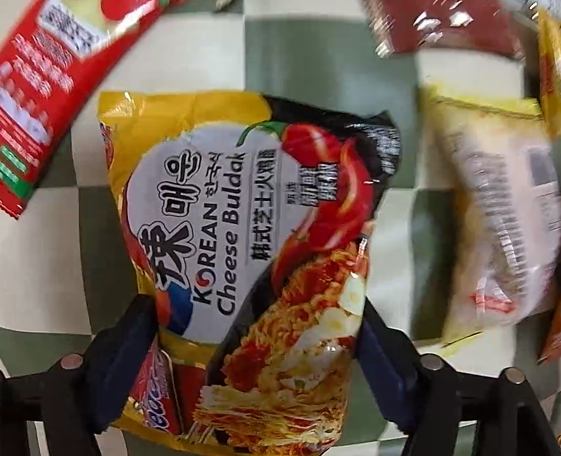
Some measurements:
Operator: How far off is the spot at column 195, row 431 from whoever took this picture? Roughly is fine.
Robot: About 0.09 metres.
Operator: Which is at a greater distance from the camera, the spot at column 205, row 168 or the spot at column 362, row 99?
Robot: The spot at column 362, row 99.
Operator: In terms of distance to the camera, which is greater: the spot at column 422, row 451 or the spot at column 493, row 134?
Robot: The spot at column 493, row 134.
Operator: Depth of the spot at column 356, row 348 from the viewer? Roughly is fine.
Robot: About 0.09 metres.
Operator: Is distance camera to the spot at column 6, row 321 smaller than 0.3 metres?
Robot: Yes.
